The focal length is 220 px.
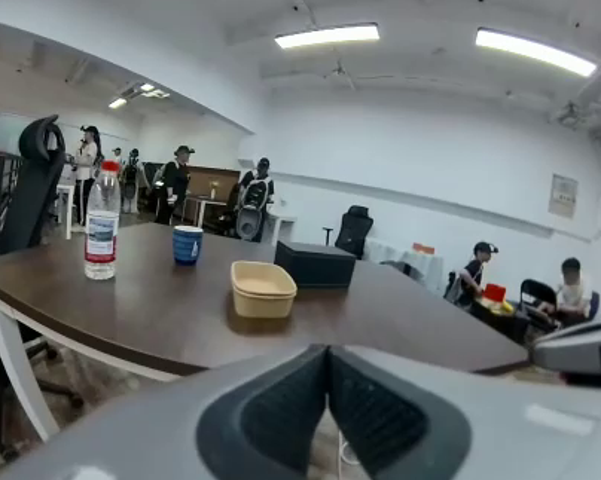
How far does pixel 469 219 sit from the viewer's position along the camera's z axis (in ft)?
8.52

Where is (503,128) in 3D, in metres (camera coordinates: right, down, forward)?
(2.845, -1.592, 2.238)

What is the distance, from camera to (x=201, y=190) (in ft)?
13.91

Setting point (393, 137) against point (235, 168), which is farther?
point (235, 168)

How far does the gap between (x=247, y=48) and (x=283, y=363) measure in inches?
163.66

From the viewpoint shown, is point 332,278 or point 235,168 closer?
point 332,278

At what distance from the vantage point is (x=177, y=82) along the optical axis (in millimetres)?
2334

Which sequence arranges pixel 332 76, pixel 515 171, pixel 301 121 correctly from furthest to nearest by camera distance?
pixel 301 121, pixel 332 76, pixel 515 171

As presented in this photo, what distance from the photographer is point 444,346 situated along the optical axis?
0.37 m

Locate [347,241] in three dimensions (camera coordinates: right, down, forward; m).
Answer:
(0.684, 0.023, 3.218)

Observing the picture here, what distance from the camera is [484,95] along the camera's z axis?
2.28m

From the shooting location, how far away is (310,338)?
0.36m

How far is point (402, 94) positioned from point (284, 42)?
1950mm

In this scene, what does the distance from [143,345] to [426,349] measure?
46.4cm

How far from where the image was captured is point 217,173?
4146mm

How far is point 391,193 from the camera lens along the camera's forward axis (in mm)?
3106

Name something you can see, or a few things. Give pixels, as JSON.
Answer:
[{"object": "tan container", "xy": [264, 289]}]

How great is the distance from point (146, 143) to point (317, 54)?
13.398 feet
